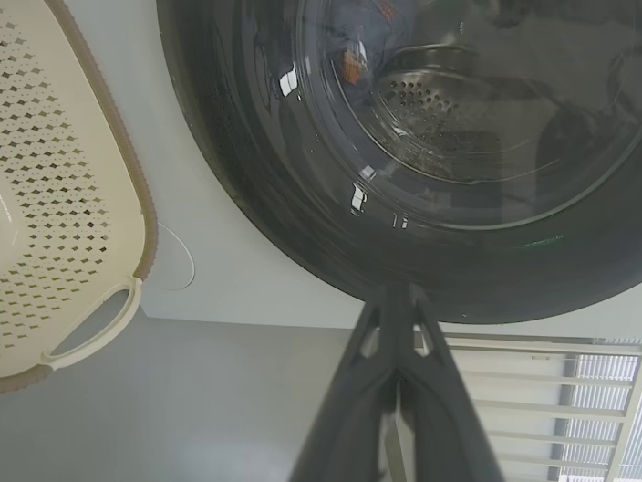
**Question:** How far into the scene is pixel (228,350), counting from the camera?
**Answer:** Approx. 34.8 inches.

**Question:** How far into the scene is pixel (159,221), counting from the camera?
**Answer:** Approx. 21.2 inches.

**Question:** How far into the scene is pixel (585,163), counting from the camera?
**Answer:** Approx. 13.6 inches.

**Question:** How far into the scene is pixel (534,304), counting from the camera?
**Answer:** Approx. 15.5 inches.

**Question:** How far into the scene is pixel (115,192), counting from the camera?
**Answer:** Approx. 19.0 inches.

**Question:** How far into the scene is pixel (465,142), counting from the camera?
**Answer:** Approx. 15.4 inches.

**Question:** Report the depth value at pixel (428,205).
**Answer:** Approx. 16.5 inches.

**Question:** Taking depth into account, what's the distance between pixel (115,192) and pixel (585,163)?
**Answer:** Approx. 17.5 inches.

